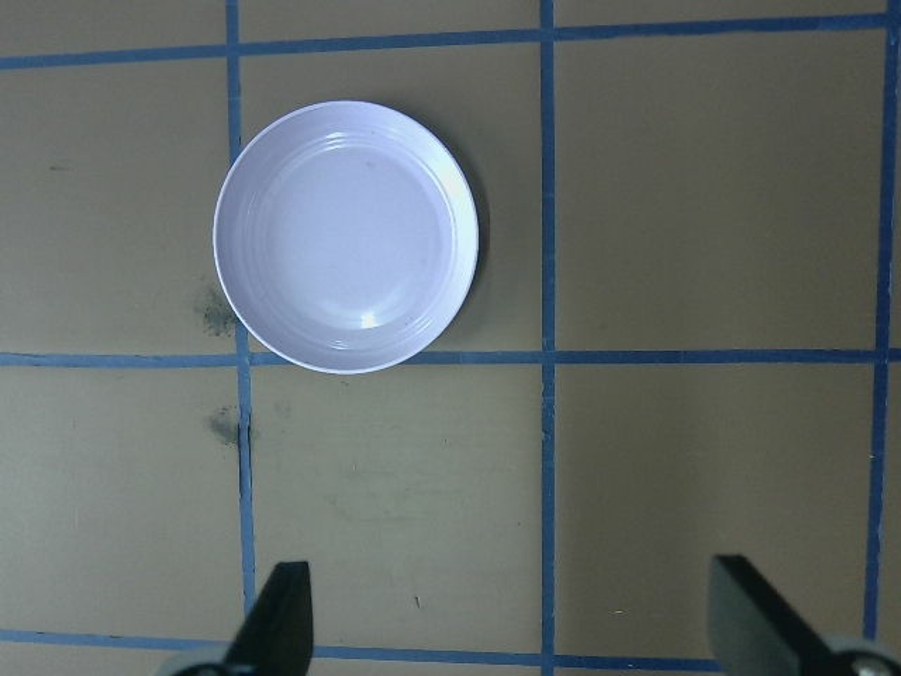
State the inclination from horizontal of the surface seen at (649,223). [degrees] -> 0°
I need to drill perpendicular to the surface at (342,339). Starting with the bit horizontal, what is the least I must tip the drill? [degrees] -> 63°
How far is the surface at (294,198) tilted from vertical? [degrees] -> 85°
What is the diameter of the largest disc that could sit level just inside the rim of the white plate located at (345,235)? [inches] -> 7.5 inches
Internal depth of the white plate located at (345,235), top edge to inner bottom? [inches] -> 0.9 inches
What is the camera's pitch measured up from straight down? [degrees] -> 7°
